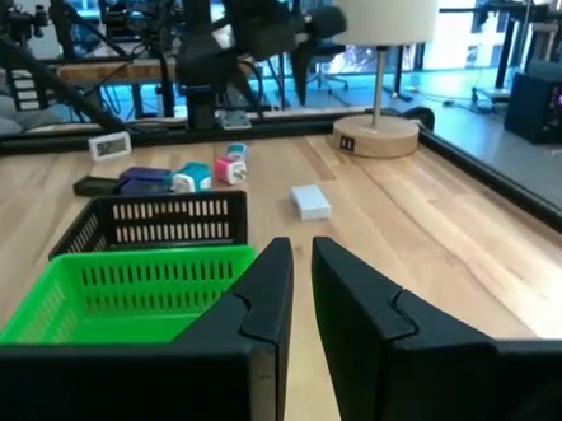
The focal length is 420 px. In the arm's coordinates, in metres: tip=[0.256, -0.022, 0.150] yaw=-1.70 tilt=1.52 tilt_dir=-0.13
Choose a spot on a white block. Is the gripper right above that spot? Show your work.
White block: pixel (313, 205)
Going straight down, the gripper lands: below the image
Error right in the image ≈ 0.031 m
Error up in the image ≈ 0.338 m
Image right, in the arm's axes = (cos(yaw), sin(yaw)) = (cos(-1.70), sin(-1.70)) = (-0.129, -0.992)
Image up, in the arm's axes = (-sin(yaw), cos(yaw)) = (0.992, -0.129)
Move = error right · image right + error up · image up = 0.031 · (-0.129, -0.992) + 0.338 · (0.992, -0.129) = (0.331, -0.074) m
New position = tip + move = (0.256, -0.022) + (0.331, -0.074) = (0.587, -0.096) m
Distance to move = √(0.331² + (-0.074)²) = 0.339 m
Lined up (within 0.02 m)? 0.339 ≥ 0.02, so no
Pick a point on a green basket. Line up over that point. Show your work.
Green basket: pixel (123, 295)
Going straight down, the gripper lands: below the image
Error right in the image ≈ -0.133 m
Error up in the image ≈ 0.171 m
Image right, in the arm's axes = (cos(yaw), sin(yaw)) = (cos(-1.70), sin(-1.70)) = (-0.129, -0.992)
Image up, in the arm's axes = (-sin(yaw), cos(yaw)) = (0.992, -0.129)
Move = error right · image right + error up · image up = -0.133 · (-0.129, -0.992) + 0.171 · (0.992, -0.129) = (0.187, 0.110) m
New position = tip + move = (0.256, -0.022) + (0.187, 0.110) = (0.443, 0.088) m
Distance to move = √(0.187² + 0.110²) = 0.217 m
Lined up before the move (within 0.02 m)? 0.217 ≥ 0.02, so no
